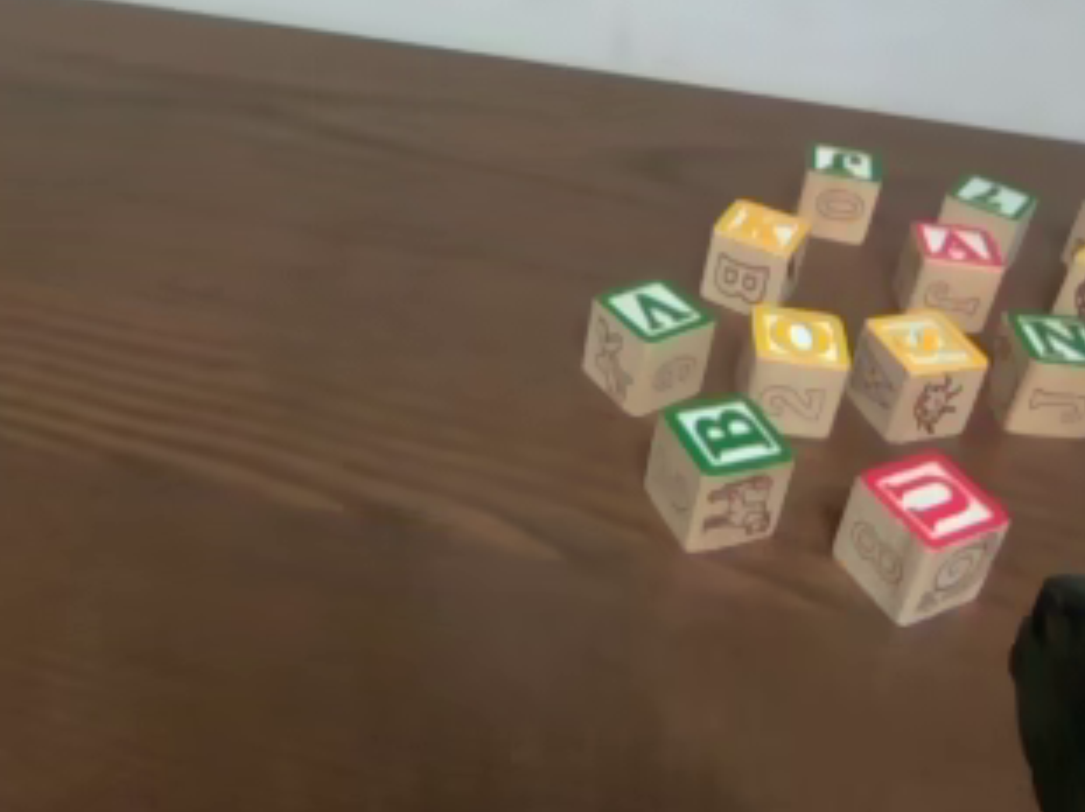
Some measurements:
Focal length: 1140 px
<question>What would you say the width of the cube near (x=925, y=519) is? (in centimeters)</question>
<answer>roughly 4.5 cm</answer>
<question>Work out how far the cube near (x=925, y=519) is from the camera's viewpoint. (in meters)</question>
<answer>Looks like 0.300 m.</answer>
